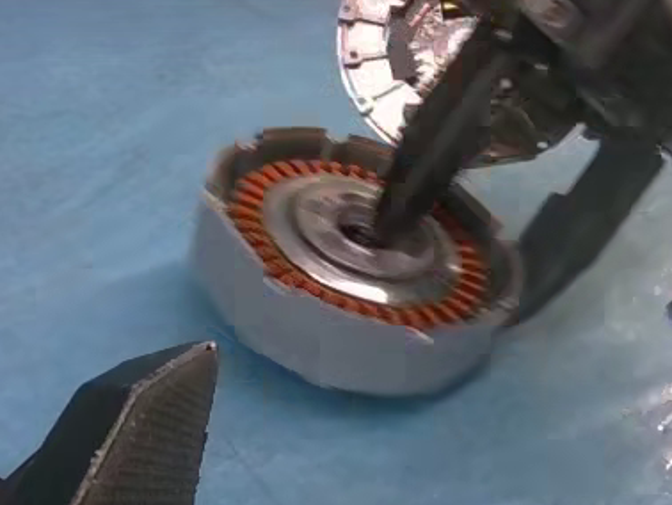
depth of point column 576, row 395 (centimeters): 20
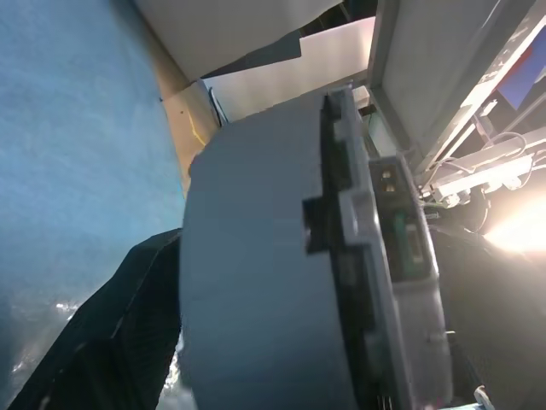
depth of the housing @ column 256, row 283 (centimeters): 6
